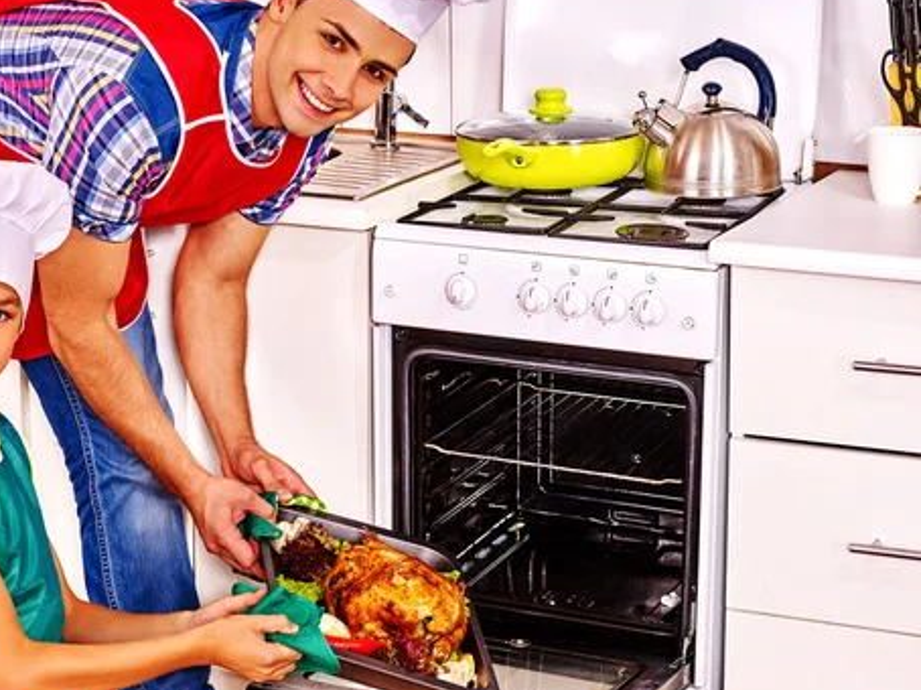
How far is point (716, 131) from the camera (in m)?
2.73
